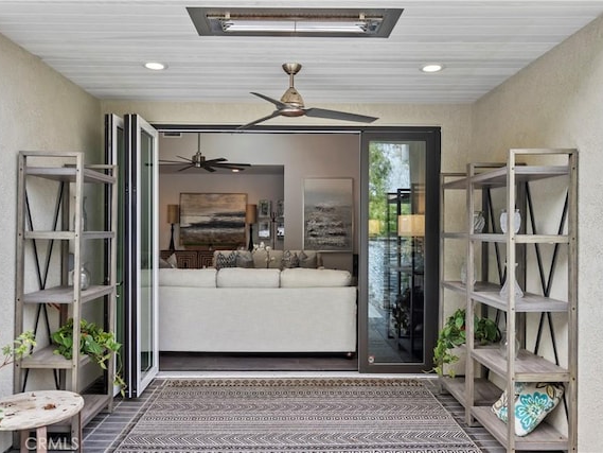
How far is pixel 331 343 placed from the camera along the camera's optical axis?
4996mm

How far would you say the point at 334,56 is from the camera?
10.5 feet

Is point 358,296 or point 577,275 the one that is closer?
point 577,275

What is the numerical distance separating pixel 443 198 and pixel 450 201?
28cm

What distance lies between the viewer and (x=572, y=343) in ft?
9.23

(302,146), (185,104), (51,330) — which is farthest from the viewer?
(302,146)

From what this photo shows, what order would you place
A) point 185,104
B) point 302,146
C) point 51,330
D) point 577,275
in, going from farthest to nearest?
point 302,146 → point 185,104 → point 51,330 → point 577,275

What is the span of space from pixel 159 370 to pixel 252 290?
45.0 inches

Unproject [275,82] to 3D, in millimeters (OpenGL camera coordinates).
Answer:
(-201, 1091, -3807)

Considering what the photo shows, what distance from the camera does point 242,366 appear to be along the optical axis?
480 centimetres

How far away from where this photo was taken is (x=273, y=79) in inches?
146

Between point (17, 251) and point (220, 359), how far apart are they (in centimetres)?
254

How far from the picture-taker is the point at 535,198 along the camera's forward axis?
3354 mm

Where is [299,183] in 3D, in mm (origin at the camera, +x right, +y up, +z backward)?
(-40, 778, -9017)

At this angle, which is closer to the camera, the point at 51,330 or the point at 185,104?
the point at 51,330

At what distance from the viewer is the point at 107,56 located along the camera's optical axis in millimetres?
3211

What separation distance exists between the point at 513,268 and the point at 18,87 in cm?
310

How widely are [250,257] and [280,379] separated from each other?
3.65 m

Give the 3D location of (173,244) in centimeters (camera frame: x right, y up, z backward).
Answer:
(-246, -35, -961)

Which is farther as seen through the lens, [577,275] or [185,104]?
[185,104]

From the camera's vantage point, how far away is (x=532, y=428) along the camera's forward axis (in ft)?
9.72

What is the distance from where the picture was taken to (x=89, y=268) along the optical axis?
13.3 ft

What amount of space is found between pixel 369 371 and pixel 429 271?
1.06 m
